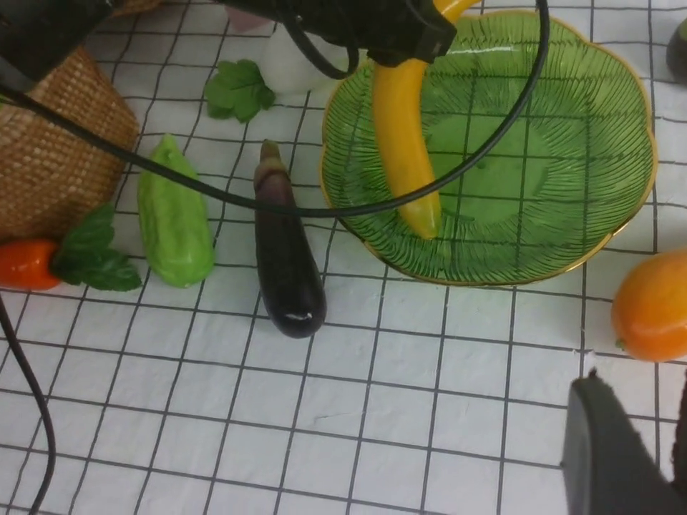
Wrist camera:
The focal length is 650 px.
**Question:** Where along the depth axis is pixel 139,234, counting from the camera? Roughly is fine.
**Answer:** 55 cm

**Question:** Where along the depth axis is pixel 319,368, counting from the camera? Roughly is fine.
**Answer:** 47 cm

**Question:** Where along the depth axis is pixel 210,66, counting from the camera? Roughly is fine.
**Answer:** 63 cm

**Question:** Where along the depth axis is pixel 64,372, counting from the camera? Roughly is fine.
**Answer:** 51 cm

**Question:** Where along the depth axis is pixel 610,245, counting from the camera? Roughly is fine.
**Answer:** 46 cm

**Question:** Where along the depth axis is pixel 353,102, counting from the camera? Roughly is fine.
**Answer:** 54 cm

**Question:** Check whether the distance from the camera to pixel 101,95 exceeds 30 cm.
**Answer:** yep

